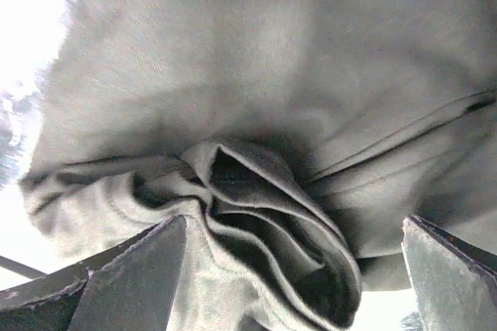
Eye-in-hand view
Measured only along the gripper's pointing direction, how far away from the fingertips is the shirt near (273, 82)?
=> Looks like 0.041 meters.
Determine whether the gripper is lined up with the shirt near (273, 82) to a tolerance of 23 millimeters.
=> no
